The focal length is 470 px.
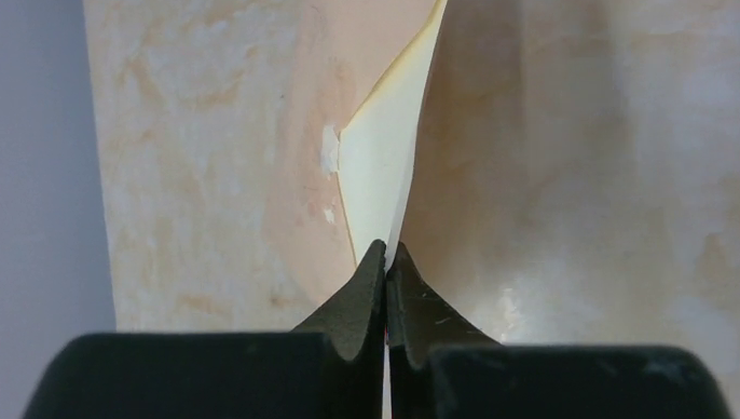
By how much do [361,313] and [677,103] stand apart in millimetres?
120

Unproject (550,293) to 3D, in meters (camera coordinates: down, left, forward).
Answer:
(0.031, -0.068, 0.172)

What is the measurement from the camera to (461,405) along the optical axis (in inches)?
1.25

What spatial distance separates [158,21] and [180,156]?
0.099 metres

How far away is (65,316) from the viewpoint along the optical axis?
0.468 meters

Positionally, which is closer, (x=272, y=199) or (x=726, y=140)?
(x=726, y=140)

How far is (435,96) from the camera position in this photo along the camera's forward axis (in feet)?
0.638

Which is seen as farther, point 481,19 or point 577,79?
point 481,19

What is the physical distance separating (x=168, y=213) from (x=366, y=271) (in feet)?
0.923

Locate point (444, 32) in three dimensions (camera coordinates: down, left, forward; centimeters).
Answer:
(-7.2, -3.1, 18.8)

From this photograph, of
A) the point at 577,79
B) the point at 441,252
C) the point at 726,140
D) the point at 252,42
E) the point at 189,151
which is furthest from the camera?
the point at 189,151

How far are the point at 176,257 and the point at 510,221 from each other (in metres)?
0.269

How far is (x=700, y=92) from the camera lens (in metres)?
0.134

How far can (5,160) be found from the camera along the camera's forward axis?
1.404 feet

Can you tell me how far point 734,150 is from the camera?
0.131 metres

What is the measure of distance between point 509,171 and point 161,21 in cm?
28.3

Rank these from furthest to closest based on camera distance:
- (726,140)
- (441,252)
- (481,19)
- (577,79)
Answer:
1. (441,252)
2. (481,19)
3. (577,79)
4. (726,140)

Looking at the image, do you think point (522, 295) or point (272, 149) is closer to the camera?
point (522, 295)

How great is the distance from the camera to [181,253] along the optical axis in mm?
351

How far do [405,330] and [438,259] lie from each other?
123 millimetres

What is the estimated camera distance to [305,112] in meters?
0.243

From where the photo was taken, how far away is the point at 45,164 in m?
0.450

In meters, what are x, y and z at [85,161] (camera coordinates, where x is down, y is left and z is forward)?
(-0.048, 0.284, 0.473)
